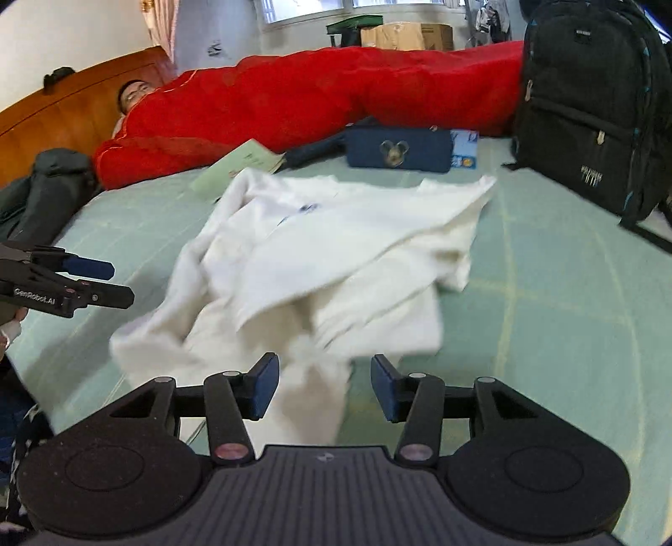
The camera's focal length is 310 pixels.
Operator: How far back is pixel 582,180 relative to pixel 292,420, as seen by the camera?
Robot: 6.3 in farther.
Operator: distance camera pixel 324,197
Robot: 17.7 in from the camera.
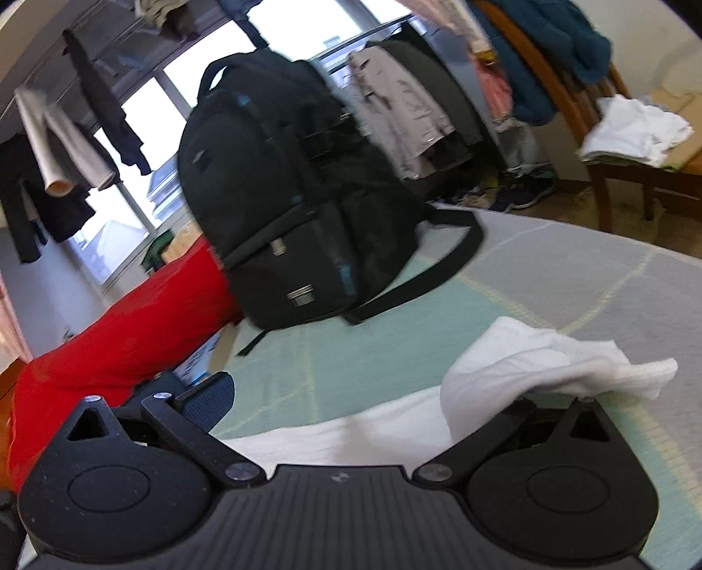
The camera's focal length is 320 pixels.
Operator: How far back is pixel 254,144 relative to pixel 240,471, as seen by the camera?
Robot: 12.2 in farther.
Operator: distance camera pixel 399,365
Robot: 10.4 in from the camera.
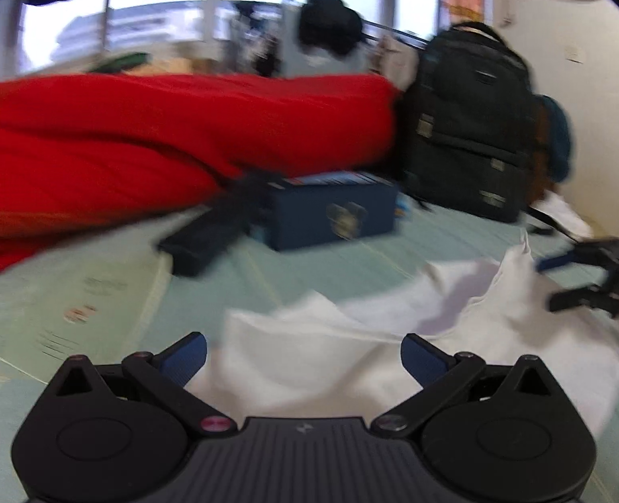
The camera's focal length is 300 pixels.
Operator: How far back is pixel 476,157 relative to pixel 69,162, as seen by the camera?
Robot: 7.6 in farther.
Operator: distance camera pixel 509,207
Robot: 20.6 in from the camera.
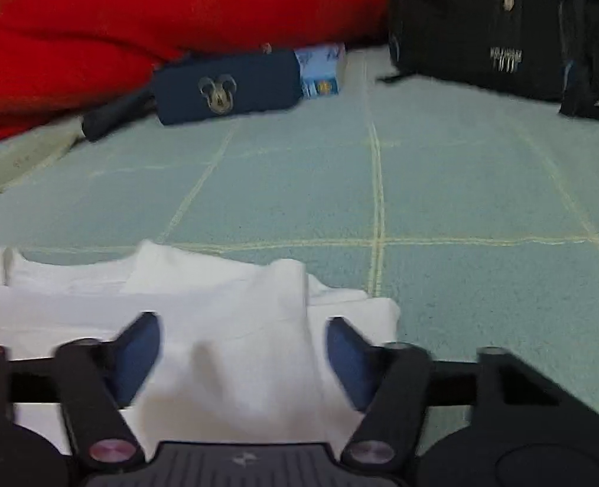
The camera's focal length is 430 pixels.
Operator: How far back is pixel 329,6 relative to pixel 553,131, as seen by the camera?
Robot: 9.6 in farther.
Operator: distance camera pixel 427,326
Robot: 8.5 in from the camera.
